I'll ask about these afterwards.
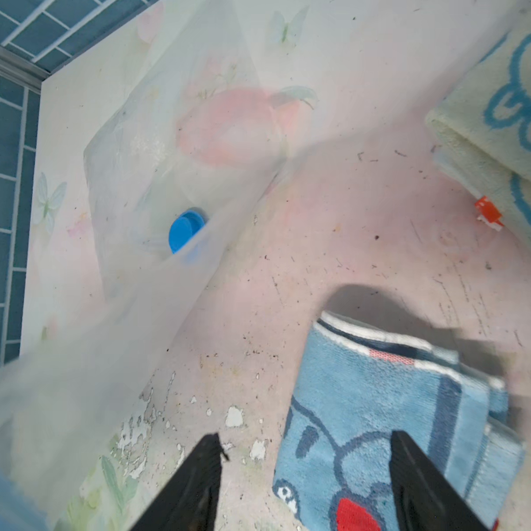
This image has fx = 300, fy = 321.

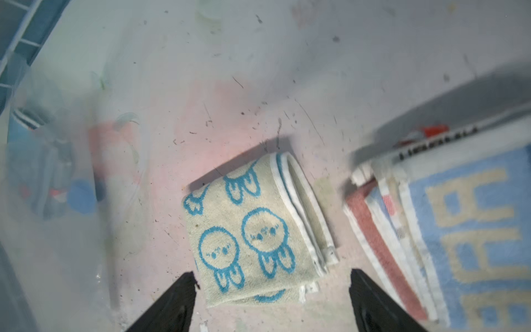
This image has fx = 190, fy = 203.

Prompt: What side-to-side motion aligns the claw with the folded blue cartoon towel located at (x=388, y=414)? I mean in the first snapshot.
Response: It's 5.6 centimeters right.

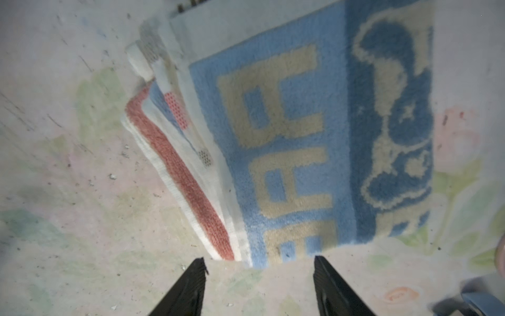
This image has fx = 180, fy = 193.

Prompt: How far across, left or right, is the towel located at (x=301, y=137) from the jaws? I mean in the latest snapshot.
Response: About 2.5 centimeters right.

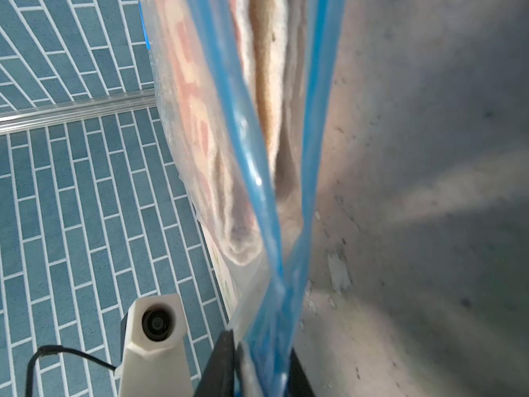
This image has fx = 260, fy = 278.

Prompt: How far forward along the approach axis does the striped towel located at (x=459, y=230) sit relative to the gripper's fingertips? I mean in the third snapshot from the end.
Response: 4.2 centimeters or so.

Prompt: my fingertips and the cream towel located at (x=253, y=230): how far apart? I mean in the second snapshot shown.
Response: 9.9 centimeters, roughly.

